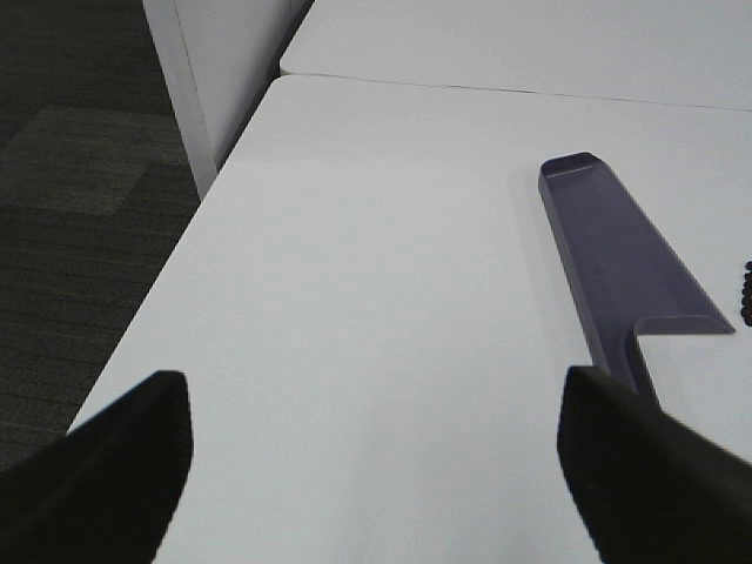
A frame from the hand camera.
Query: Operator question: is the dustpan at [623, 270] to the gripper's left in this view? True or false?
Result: false
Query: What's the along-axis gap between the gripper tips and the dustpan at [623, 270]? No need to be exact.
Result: 13 inches
